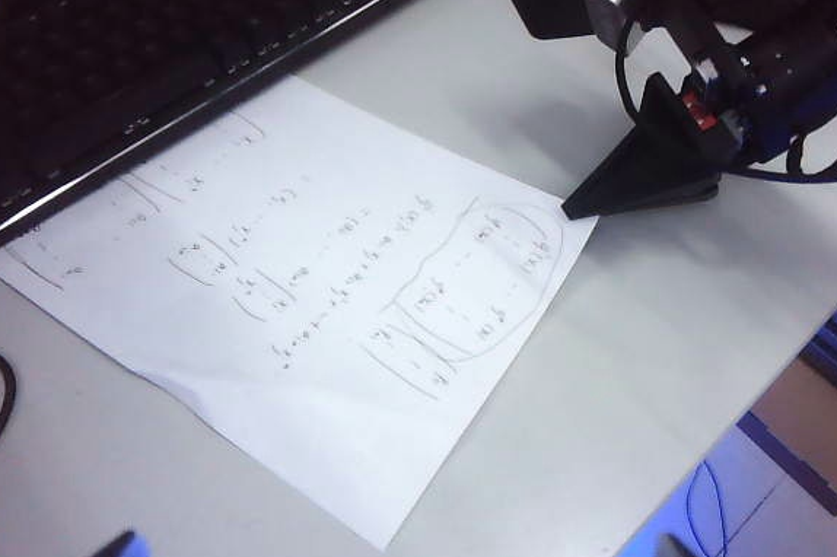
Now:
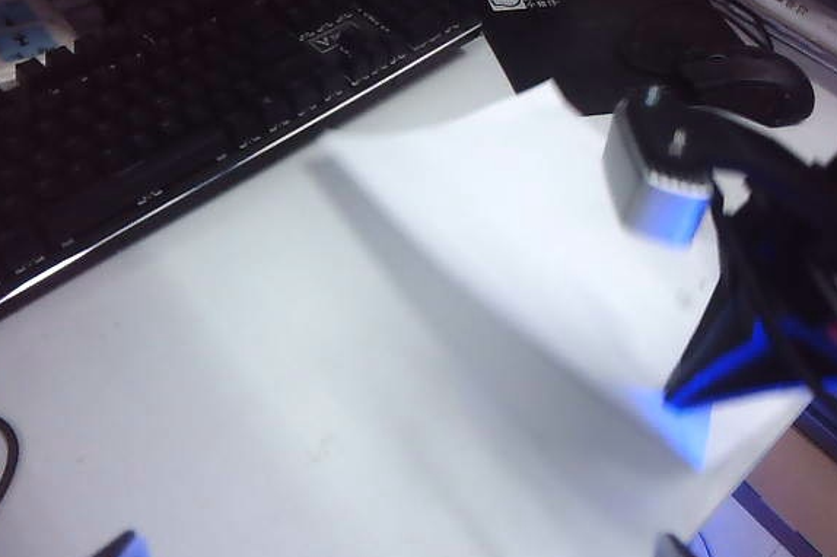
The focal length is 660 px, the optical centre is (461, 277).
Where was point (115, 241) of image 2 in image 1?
[104, 172]
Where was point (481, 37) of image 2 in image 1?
out of view
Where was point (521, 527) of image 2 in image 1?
[529, 450]
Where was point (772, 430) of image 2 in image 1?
[785, 352]
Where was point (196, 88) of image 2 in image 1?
[179, 9]
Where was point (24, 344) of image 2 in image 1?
[16, 280]
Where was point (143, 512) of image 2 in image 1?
[147, 443]
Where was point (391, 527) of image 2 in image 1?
[398, 453]
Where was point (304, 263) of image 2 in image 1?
[300, 192]
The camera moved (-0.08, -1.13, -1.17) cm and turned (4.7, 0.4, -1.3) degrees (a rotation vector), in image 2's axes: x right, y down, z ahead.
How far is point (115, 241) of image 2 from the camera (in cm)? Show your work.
Same point in image 1: (104, 172)
Lens distortion: small
Corrected for the turn = (104, 172) rotated by (-4.7, -0.4, 1.3) degrees = (104, 219)
Shift in y = 219 - 241 = -22 px
Pixels from centre = 219 - 277 = -58 px
Depth = (focal length * move down - pixels from centre * move ahead) / shift = (660 * (-1.13) - (-58) * (-1.17)) / (-22) = (-745.8 - 67.86) / (-22) = -813.66 / (-22) = 37.0 cm
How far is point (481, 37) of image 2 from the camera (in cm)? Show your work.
Same point in image 1: out of view, so can't triangulate
Estimated depth: about 58.1 cm
